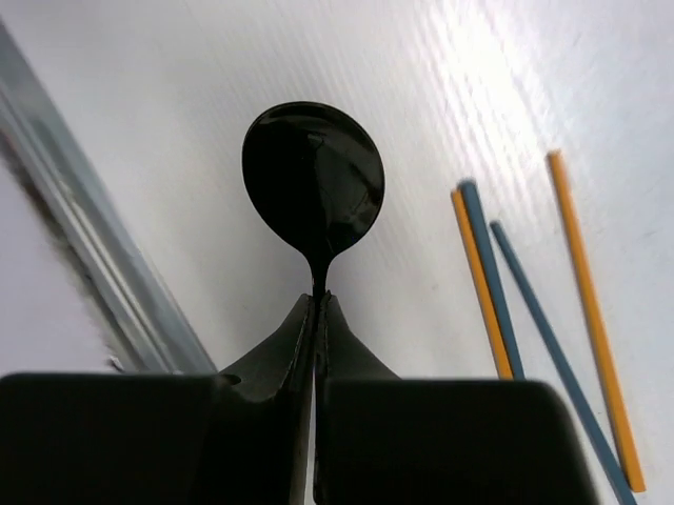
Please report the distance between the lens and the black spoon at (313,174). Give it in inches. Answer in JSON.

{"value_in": 4}

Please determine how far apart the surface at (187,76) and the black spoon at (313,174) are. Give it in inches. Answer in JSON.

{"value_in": 5}

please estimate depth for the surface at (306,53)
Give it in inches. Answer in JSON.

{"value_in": 7}

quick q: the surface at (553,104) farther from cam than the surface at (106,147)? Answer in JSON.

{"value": false}

